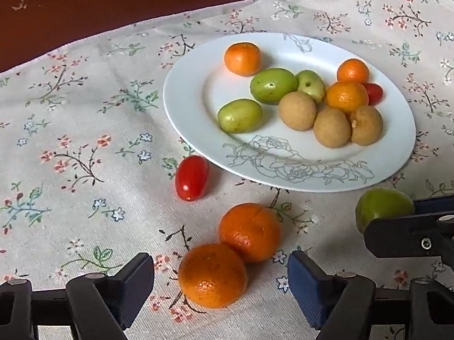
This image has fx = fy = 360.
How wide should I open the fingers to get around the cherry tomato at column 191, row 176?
approximately 0.019 meters
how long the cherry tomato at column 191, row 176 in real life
approximately 0.029 meters
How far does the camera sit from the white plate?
approximately 0.239 meters
